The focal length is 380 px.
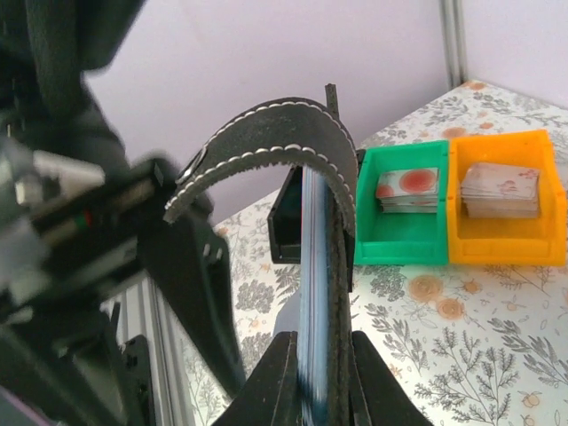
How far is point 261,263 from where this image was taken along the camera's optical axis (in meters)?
0.599

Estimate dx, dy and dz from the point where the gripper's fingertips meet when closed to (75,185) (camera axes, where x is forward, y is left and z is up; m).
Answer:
(0.053, 0.087, 0.045)

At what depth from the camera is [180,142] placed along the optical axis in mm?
666

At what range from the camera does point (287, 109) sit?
2.90 inches

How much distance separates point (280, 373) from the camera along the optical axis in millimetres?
70

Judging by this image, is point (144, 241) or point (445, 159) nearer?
point (144, 241)

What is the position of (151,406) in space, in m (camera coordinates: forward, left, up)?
(0.483, 0.163, -0.240)

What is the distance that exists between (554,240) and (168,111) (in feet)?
1.872

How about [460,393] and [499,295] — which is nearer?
[460,393]

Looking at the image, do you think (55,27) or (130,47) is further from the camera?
(130,47)

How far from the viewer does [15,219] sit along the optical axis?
101mm

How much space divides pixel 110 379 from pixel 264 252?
443 mm

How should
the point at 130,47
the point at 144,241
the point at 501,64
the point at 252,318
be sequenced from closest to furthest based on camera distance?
1. the point at 144,241
2. the point at 252,318
3. the point at 130,47
4. the point at 501,64

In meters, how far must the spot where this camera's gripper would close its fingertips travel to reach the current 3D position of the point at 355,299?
0.405

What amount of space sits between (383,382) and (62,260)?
0.128m

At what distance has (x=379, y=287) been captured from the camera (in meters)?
0.482

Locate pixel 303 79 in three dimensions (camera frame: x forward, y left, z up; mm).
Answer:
(682, -37, 239)

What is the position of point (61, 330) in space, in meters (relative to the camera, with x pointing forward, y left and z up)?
(0.164, 0.091, -0.049)

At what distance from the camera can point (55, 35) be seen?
0.493 ft

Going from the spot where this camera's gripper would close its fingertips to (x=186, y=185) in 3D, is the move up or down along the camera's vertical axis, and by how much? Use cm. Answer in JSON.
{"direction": "up", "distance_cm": 4.0}

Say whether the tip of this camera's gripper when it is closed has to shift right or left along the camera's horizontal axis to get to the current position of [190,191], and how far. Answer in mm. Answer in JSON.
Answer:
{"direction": "left", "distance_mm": 28}

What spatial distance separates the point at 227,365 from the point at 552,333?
1.197 feet

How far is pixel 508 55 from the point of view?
0.637 metres

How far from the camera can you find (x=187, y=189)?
7.2 centimetres

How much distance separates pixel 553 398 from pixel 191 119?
2.005ft

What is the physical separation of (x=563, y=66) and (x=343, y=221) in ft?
2.215

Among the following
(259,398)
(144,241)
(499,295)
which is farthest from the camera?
(499,295)
